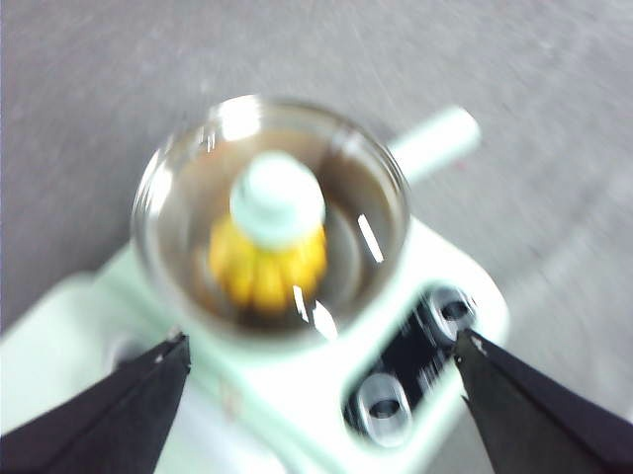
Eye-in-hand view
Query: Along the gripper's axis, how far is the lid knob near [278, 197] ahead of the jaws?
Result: ~4.1 in
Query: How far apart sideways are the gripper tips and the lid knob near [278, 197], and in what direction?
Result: left: 0.9 in
